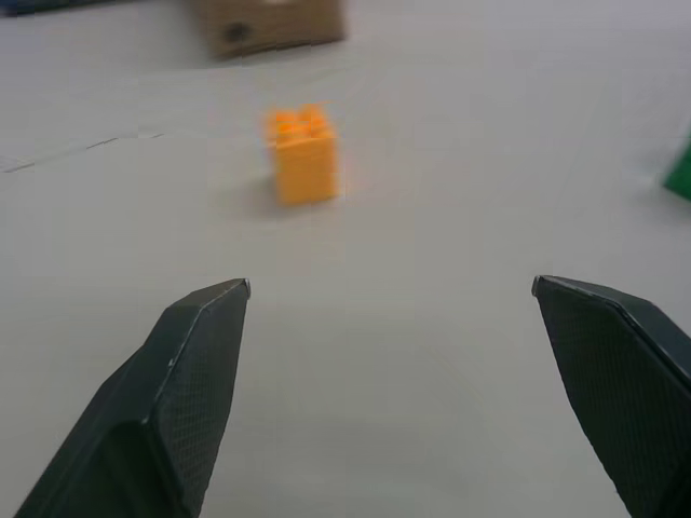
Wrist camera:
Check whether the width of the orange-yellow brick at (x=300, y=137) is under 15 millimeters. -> No.
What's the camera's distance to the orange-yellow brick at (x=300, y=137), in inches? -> Depth: 8.3 inches.
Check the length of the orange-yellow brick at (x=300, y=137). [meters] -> About 0.047 meters.
